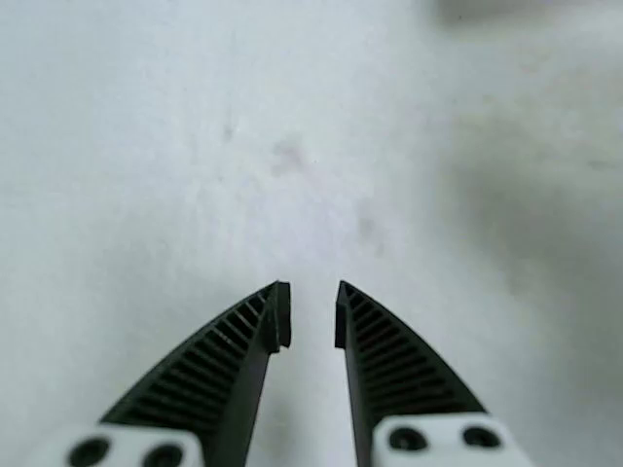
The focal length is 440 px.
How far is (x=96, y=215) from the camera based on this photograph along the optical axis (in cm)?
21.5

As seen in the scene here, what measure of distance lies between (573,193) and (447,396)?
4.55 inches

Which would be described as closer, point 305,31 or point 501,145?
point 501,145

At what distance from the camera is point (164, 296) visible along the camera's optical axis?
0.191 meters

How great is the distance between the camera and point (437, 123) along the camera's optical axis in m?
0.189

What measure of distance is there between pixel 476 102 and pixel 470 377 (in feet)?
0.367

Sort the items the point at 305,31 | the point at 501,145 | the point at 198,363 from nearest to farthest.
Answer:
the point at 198,363, the point at 501,145, the point at 305,31

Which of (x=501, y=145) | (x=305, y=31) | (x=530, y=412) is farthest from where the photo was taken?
(x=305, y=31)

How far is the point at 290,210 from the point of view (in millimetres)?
191

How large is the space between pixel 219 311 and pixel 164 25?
0.560ft

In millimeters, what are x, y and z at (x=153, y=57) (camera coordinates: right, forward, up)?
(-88, 243, 96)

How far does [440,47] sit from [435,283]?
0.364 feet

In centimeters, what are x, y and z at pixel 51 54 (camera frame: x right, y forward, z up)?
(-15.7, 26.5, 10.7)

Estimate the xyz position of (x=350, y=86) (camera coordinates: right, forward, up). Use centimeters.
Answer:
(1.8, 20.6, 6.9)

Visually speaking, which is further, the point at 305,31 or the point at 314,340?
the point at 305,31

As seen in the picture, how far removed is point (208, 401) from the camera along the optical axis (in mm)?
87

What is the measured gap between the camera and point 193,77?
23.1 cm

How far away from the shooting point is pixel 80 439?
72 millimetres

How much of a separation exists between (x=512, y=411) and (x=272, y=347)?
0.275ft

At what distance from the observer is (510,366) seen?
0.150 metres

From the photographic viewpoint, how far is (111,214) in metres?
0.213

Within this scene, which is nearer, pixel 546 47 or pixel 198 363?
pixel 198 363

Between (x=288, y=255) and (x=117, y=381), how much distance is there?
0.088 meters
